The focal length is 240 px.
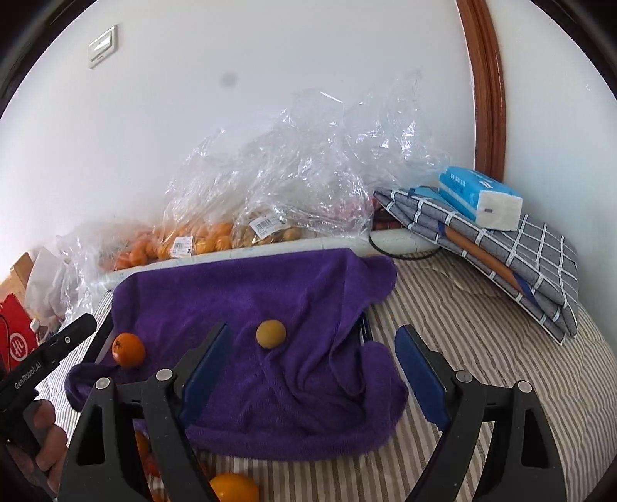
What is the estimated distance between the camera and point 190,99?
31.3 centimetres

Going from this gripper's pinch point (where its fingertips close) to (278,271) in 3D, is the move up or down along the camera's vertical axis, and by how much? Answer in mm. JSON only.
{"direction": "up", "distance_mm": 26}

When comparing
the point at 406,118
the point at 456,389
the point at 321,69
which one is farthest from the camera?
the point at 406,118

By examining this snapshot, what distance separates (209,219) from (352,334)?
31.3cm

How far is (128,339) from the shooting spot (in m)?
0.19

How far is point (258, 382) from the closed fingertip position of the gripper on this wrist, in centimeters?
9.9

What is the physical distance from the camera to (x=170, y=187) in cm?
37.0

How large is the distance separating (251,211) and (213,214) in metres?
0.09

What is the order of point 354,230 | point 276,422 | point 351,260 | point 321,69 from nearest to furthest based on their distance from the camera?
point 276,422
point 351,260
point 354,230
point 321,69

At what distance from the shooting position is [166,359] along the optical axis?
0.21m

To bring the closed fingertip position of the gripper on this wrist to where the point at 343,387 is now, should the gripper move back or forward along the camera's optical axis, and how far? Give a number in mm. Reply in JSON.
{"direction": "forward", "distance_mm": 37}

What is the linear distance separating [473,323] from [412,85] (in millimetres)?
428

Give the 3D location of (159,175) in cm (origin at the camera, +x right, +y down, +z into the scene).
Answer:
(-30.6, -17.5, 38.1)

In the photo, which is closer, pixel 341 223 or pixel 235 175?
pixel 341 223

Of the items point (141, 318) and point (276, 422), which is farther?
point (141, 318)

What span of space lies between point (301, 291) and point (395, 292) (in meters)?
0.11

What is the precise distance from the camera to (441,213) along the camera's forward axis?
244 mm

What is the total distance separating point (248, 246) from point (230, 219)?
9.6 centimetres

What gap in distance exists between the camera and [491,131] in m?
0.35

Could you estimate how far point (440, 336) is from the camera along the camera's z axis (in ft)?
0.65

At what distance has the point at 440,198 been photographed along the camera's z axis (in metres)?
0.32

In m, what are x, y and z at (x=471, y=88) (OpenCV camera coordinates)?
(0.349, -0.384, 0.328)

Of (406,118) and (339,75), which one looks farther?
(406,118)

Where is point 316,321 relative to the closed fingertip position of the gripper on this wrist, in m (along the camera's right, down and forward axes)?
(0.003, 0.022, 0.100)

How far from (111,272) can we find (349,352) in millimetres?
421

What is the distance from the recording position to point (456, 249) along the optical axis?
24.2cm

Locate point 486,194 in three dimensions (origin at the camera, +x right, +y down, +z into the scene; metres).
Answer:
(0.232, -0.091, 0.245)
